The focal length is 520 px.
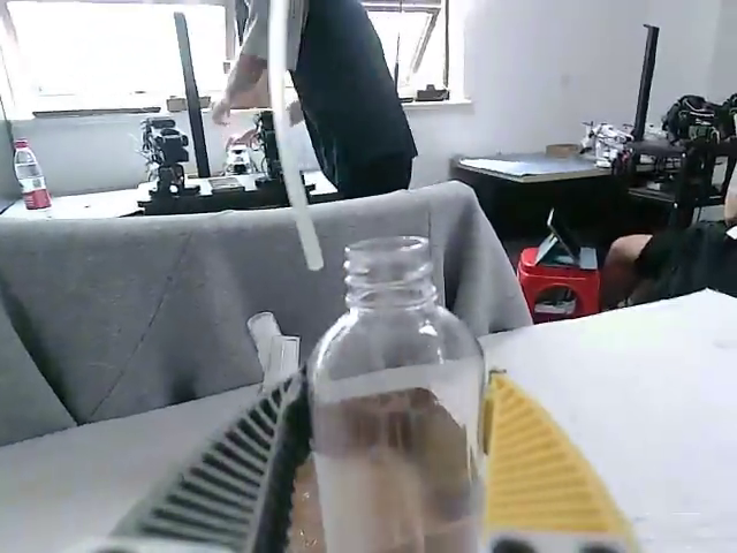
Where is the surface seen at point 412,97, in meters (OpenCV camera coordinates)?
(0.201, -0.851, 2.452)

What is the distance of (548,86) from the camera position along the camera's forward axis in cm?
254.7

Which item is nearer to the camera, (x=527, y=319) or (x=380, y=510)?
(x=380, y=510)

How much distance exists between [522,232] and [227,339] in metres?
1.930

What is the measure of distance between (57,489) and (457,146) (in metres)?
2.327

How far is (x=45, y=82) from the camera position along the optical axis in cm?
188.0

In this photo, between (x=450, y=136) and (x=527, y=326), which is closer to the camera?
(x=527, y=326)

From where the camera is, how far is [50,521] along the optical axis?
1.261 ft

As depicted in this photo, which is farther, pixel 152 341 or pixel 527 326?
pixel 527 326

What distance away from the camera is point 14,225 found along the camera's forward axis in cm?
46.1

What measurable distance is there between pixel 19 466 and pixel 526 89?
8.427 feet

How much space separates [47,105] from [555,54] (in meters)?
2.188

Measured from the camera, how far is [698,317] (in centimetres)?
64.6

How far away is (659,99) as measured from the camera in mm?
2651

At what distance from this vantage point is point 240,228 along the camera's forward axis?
0.489 m

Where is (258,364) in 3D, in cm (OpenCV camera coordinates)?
(-11.4, 8.8, 53.1)

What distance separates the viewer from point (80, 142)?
1860 mm
